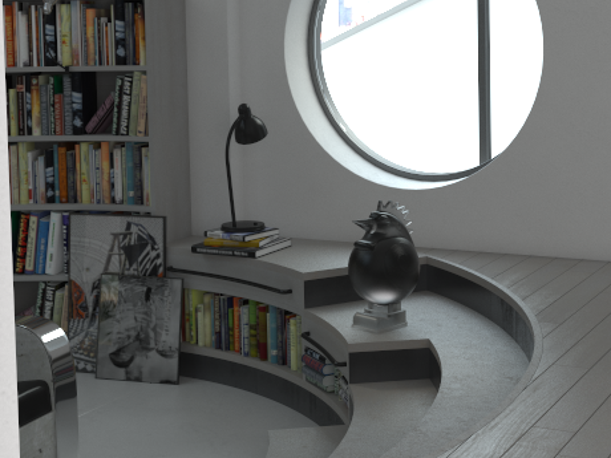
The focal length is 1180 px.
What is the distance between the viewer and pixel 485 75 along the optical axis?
2335cm

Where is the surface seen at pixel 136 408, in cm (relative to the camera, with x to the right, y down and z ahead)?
(-83, 87, 594)

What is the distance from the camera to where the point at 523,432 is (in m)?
3.39

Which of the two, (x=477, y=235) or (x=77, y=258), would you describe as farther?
(x=77, y=258)

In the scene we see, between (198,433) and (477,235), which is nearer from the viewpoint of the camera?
(198,433)

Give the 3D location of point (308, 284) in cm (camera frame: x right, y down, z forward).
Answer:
(2, 26, 563)

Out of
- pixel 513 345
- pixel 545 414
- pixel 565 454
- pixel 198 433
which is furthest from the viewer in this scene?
pixel 198 433

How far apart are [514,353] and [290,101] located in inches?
86.7

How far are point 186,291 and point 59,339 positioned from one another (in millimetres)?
1470

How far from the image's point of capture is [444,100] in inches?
1029

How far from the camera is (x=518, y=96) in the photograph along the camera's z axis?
42308 mm

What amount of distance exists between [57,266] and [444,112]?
20.2m

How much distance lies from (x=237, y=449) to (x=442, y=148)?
21.3m

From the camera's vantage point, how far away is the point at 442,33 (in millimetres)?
25989

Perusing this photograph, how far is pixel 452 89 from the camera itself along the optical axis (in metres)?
26.0

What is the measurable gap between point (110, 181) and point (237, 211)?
2.33 feet

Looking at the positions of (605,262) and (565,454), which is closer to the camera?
(565,454)

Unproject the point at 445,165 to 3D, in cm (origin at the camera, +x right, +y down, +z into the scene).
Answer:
(313, -142, 2623)

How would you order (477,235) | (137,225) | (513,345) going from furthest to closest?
1. (137,225)
2. (477,235)
3. (513,345)

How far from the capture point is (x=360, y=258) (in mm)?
5141

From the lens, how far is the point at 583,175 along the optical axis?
18.6ft

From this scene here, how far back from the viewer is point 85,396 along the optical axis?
6.16 metres

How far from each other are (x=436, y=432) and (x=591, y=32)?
2446 mm
